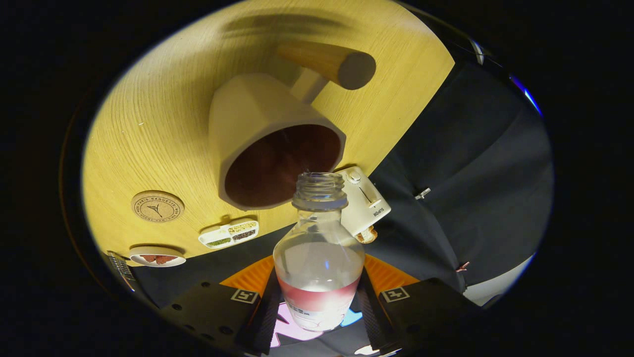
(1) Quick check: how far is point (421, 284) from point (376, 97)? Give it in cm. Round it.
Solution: 30 centimeters
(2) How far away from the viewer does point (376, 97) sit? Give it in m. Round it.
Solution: 0.23 meters
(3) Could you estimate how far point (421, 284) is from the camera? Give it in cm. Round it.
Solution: 6 centimeters
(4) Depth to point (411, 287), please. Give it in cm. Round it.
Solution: 6 centimeters
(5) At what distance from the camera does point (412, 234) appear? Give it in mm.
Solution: 789 millimeters
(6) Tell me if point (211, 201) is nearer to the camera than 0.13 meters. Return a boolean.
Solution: false
